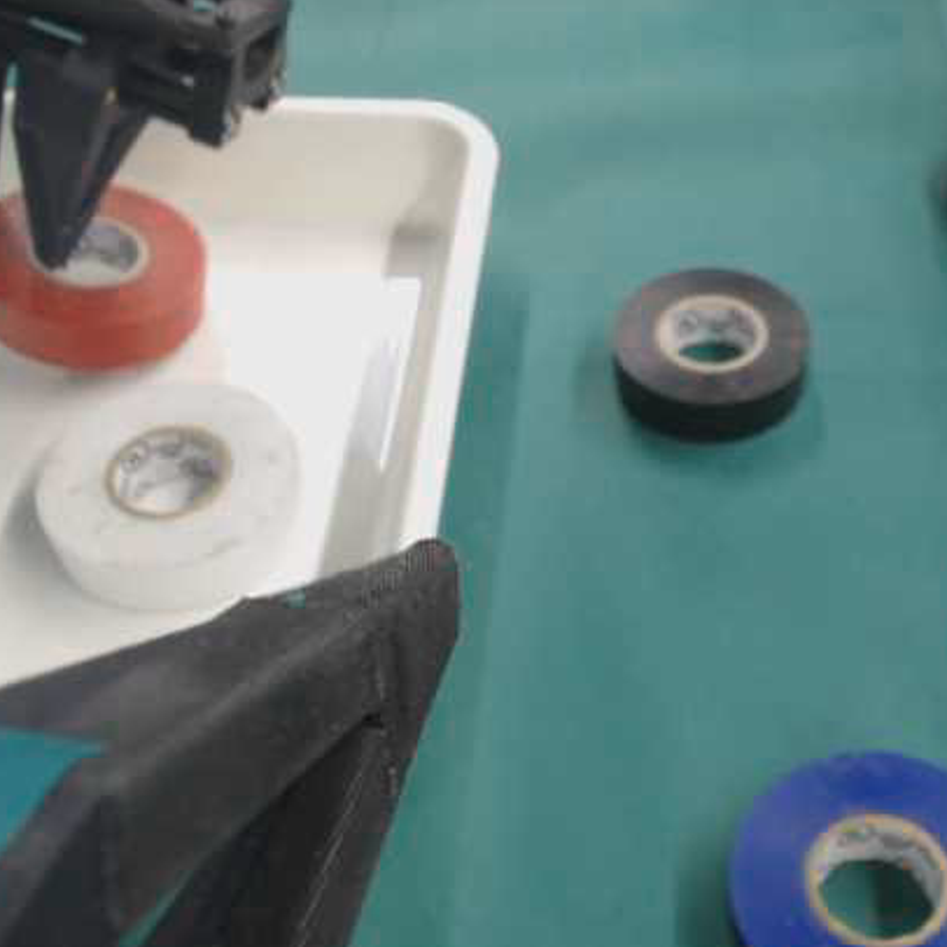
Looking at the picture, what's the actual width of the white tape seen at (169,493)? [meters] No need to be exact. around 0.08 m
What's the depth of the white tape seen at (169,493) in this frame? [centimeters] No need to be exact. around 45 cm
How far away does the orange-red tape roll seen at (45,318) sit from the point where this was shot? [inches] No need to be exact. around 19 in
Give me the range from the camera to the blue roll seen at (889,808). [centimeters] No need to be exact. around 38 cm
